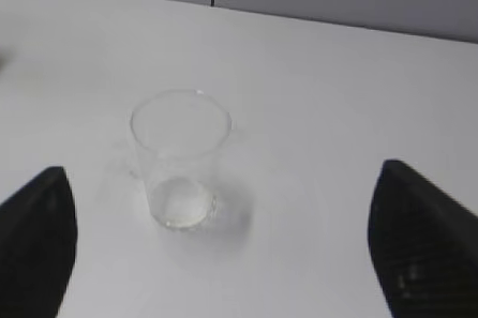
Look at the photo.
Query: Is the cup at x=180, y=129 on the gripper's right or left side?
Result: It's left for the cup at x=180, y=129.
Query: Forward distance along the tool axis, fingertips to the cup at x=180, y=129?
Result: Still 0.296 m.
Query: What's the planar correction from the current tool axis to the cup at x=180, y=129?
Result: It's 0.034 m to the left and 0.134 m down.
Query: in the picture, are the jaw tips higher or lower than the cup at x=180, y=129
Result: The jaw tips are lower in the picture.
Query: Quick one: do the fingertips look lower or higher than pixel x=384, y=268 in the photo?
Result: In the photo, the fingertips appear higher than pixel x=384, y=268.
